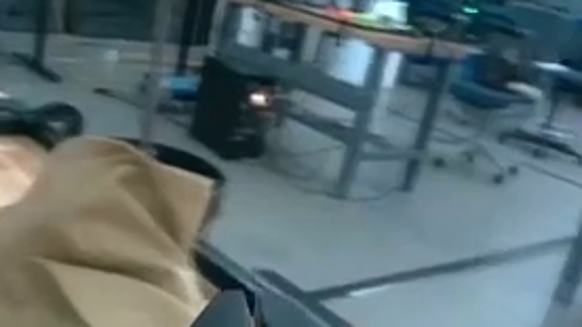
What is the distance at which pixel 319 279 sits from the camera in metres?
2.561

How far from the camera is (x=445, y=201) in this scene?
3.852 metres

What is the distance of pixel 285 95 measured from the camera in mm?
3847

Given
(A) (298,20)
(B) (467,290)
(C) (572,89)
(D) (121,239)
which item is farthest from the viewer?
(C) (572,89)

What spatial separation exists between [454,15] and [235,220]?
5.843ft

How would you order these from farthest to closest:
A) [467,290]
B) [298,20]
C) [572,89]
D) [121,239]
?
[572,89] → [298,20] → [467,290] → [121,239]

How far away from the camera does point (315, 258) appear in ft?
8.923

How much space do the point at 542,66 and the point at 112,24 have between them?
2940 millimetres

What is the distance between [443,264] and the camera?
118.18 inches

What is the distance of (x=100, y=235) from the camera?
387 millimetres

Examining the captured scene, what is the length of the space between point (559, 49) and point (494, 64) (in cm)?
71.9

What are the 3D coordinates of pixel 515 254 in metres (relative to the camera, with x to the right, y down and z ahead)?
(1.034, 0.428, 3.345)

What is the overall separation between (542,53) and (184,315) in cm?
482.6

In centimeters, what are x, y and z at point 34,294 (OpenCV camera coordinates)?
(-15.2, 7.7, 38.7)

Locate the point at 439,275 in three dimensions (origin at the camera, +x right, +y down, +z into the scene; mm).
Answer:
(592, 457, 2866)

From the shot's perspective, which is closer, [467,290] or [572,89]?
[467,290]

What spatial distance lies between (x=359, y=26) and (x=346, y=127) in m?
0.568

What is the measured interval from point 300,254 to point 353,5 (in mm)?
1624

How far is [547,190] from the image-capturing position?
4634 millimetres

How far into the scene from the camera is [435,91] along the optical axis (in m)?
3.954

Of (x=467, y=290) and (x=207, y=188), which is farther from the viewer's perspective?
(x=467, y=290)

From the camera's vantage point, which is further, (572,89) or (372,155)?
(572,89)

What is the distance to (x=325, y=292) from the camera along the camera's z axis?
245.5 centimetres
